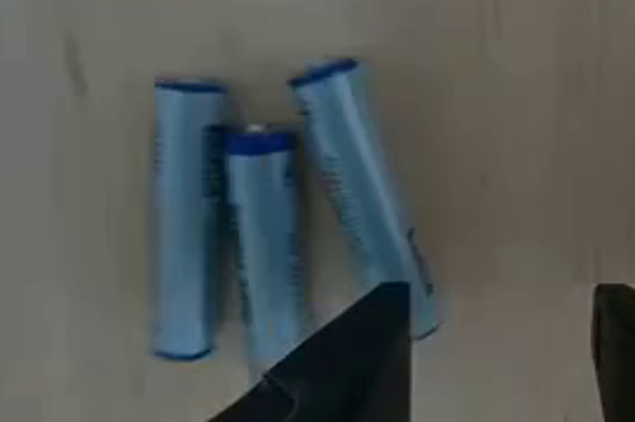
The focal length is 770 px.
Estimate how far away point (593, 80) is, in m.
0.113
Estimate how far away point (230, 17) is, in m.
0.113
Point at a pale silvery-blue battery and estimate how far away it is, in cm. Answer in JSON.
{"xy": [258, 146], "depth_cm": 10.9}
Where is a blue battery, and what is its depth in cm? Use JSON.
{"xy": [190, 99], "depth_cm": 10.8}
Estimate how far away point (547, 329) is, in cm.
12.4
